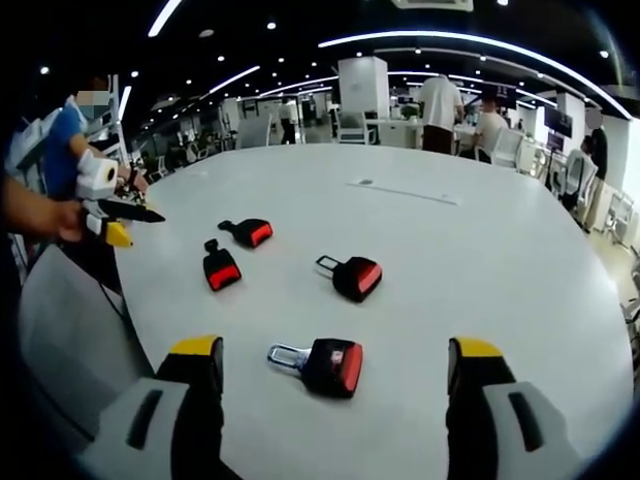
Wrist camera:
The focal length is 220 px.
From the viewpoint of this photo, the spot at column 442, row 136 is 1996 millimetres away.
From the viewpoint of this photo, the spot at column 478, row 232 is 333 millimetres away.
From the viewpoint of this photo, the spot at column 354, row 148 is 1044 millimetres away.
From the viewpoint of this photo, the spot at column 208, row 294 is 282 millimetres away.
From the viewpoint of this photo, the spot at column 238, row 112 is 5600 millimetres away.
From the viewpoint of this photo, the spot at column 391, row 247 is 328 millimetres away.
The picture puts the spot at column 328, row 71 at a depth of 5040 millimetres.
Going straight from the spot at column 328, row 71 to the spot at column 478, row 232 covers 6854 millimetres.
